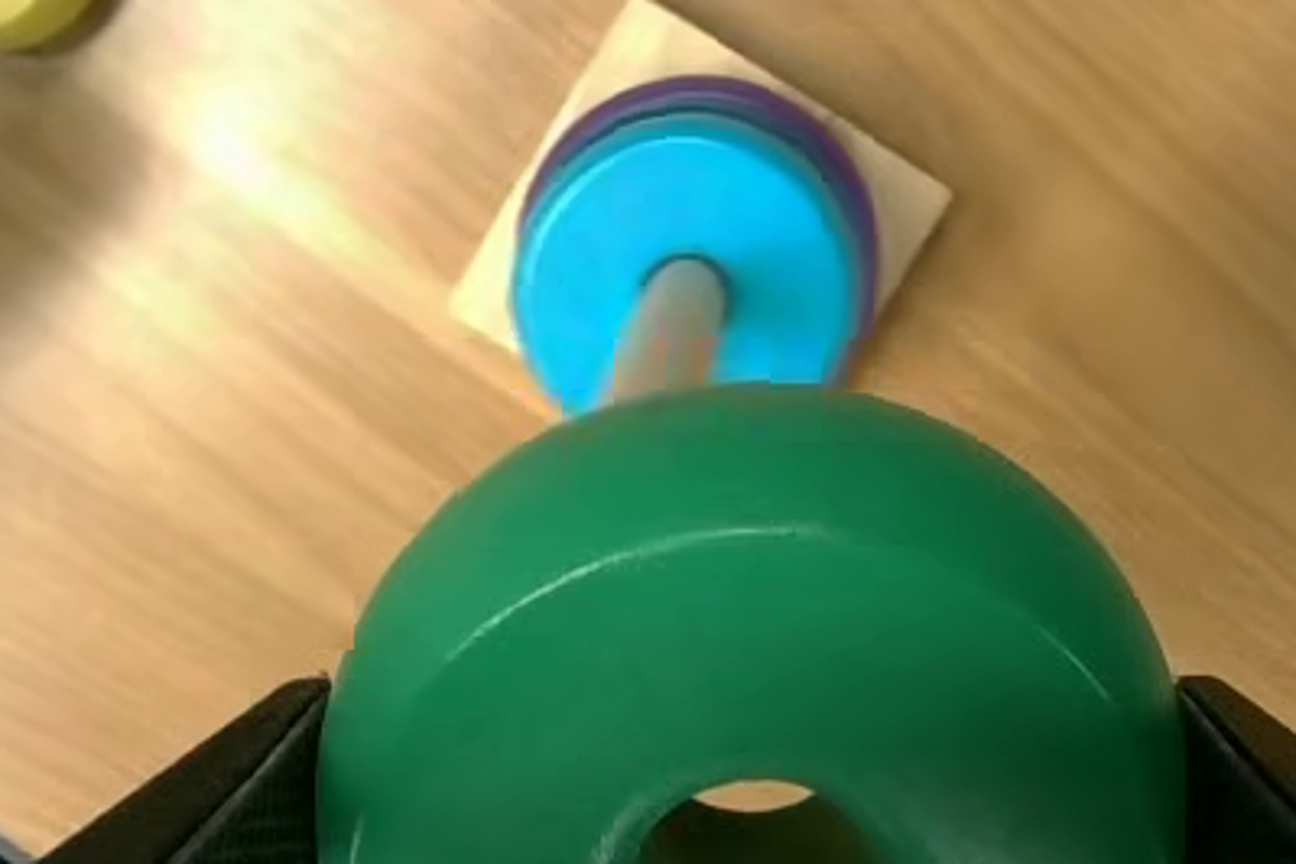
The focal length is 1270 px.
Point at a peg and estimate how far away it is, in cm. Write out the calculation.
Location: (670, 326)
Edges: (633, 329), (719, 343)
Apparent size = sqrt((719 - 633)^2 + (343 - 329)^2) = 87 px
True size: about 1.3 cm
Distance from the camera = focal length * true size / apparent size = 1270 * 1.3 / 87 = 19.0 cm
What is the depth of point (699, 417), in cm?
8.3
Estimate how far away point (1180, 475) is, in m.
0.32
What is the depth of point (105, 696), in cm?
31.9
